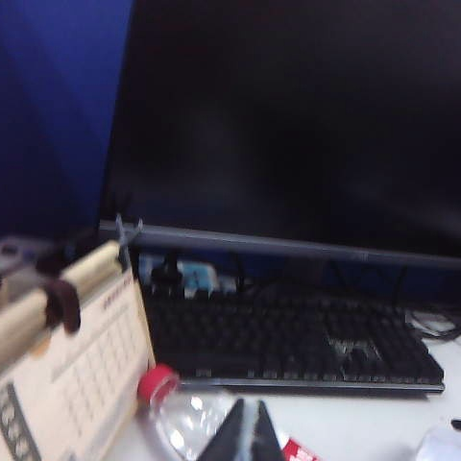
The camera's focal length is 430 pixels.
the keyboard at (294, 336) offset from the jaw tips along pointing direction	33.0 cm.
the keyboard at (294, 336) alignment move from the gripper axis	0.8 cm to the right; 28.2 cm down.
